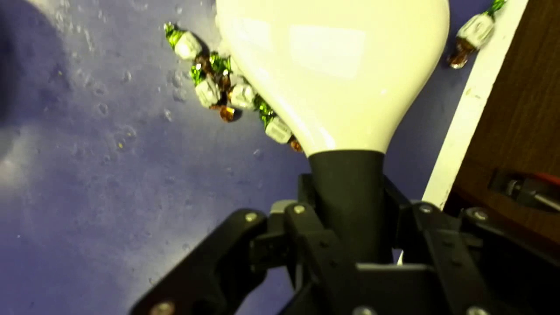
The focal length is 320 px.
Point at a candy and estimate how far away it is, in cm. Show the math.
Position in the image: (183, 42)
Edge pixels: (167, 22), (195, 57)
Size in the image = sqrt((195 - 167)**2 + (57 - 22)**2) = 45 px
Actual size ~ 4.1 cm
Depth = focal length * actual size / size in the image = 320 * 4.1 / 45 = 29.2 cm
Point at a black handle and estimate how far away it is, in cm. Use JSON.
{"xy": [347, 171], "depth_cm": 13.9}
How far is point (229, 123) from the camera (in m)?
0.30
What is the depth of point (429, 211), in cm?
12.5
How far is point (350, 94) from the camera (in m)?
0.14
